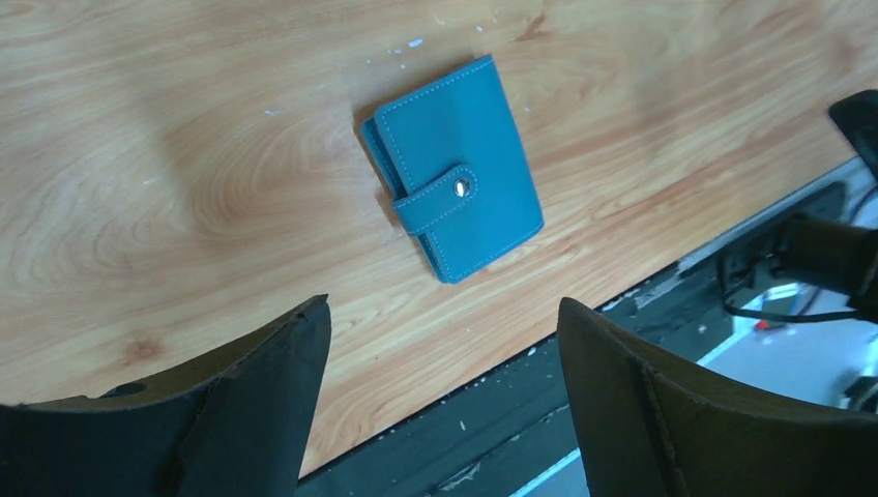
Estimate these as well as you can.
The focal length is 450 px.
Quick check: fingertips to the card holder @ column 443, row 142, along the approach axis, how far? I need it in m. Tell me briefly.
Approximately 0.106 m.
